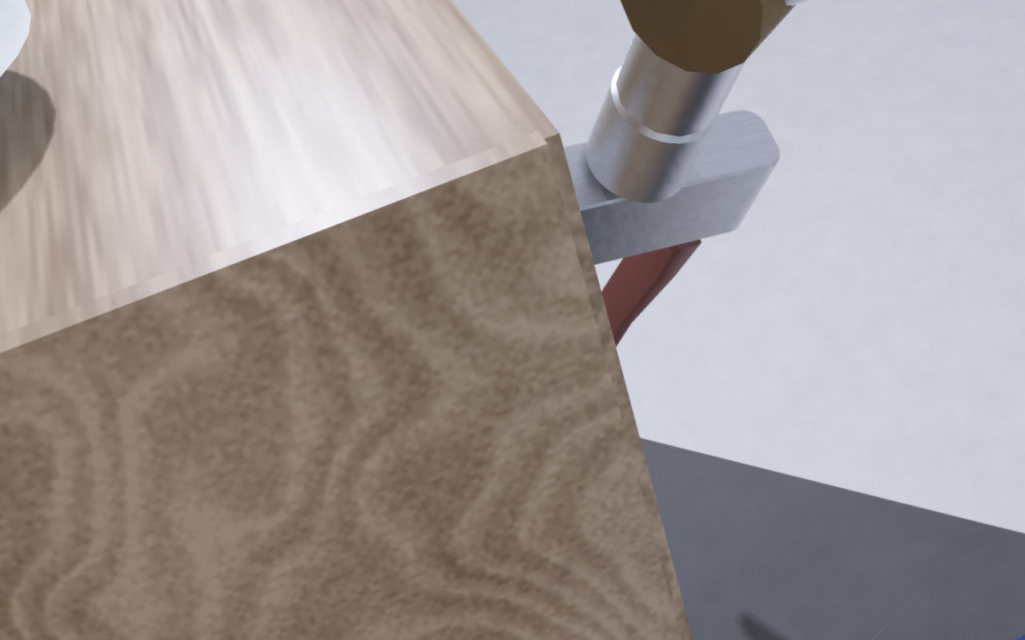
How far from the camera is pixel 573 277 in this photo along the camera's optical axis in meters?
0.298

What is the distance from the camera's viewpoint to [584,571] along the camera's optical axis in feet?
1.119

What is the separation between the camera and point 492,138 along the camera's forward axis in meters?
0.289

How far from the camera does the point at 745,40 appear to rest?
47.4cm

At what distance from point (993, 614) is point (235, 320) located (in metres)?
0.525

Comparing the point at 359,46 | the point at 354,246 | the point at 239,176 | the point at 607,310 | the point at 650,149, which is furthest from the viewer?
the point at 607,310

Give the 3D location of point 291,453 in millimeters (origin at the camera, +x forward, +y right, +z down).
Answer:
(300, -45, 27)

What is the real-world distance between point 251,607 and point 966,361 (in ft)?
5.802

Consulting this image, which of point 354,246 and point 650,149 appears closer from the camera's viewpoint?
point 354,246

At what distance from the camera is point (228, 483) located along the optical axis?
0.299 m

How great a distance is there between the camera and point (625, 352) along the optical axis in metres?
2.156

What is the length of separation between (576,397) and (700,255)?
2013 mm

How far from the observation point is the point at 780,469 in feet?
6.176

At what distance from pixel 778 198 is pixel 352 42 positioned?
209.3 centimetres

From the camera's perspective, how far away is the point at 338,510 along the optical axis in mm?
311

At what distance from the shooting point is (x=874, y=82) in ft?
8.510

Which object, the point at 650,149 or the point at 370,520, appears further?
the point at 650,149

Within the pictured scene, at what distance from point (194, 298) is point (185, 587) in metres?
0.070

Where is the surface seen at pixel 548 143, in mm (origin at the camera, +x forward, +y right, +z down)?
(285, 7, -34)

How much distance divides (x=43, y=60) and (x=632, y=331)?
183.5cm

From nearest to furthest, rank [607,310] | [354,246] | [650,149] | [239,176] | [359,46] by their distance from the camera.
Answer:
[354,246] → [239,176] → [359,46] → [650,149] → [607,310]

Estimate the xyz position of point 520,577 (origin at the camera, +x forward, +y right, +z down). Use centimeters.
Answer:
(33.6, 0.2, 5.9)

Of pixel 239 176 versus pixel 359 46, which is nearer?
pixel 239 176
